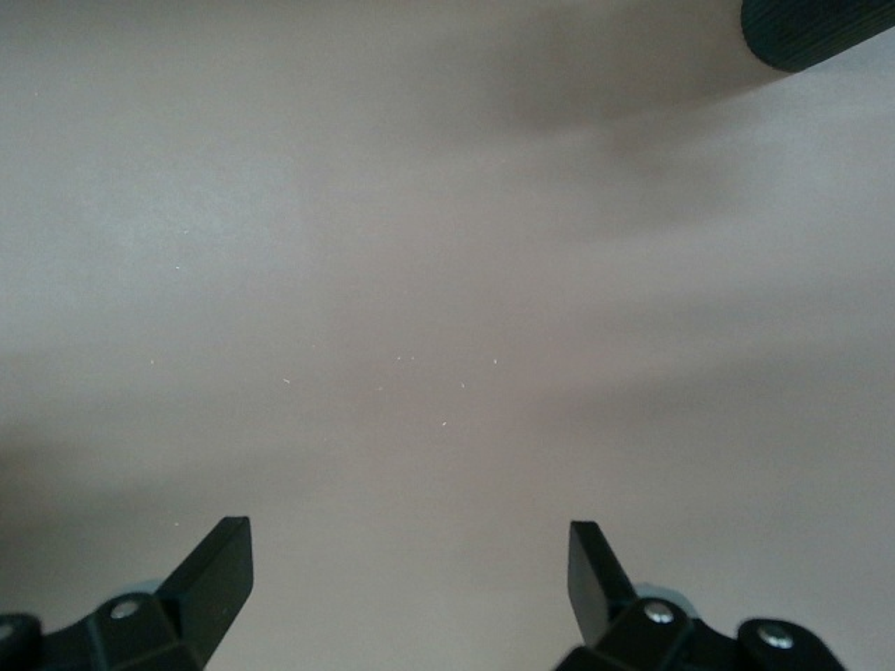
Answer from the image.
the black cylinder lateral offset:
Right: 0.262 metres
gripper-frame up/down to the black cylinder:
Up: 0.254 metres
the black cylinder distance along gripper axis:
0.257 metres
